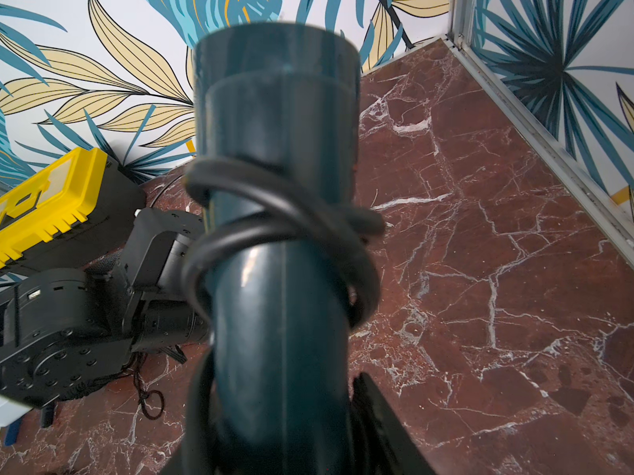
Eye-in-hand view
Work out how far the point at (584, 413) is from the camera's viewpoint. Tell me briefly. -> The depth of the point at (584, 413) is 11.6in.
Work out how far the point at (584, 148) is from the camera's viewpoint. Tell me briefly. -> The depth of the point at (584, 148) is 16.5in.
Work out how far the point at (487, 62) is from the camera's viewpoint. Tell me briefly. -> The depth of the point at (487, 62) is 22.5in.
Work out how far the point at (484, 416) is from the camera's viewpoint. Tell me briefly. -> The depth of the point at (484, 416) is 12.4in.
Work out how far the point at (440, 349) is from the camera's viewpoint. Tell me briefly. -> The depth of the point at (440, 349) is 13.9in.
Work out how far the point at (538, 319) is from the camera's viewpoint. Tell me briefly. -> The depth of the point at (538, 319) is 13.3in.
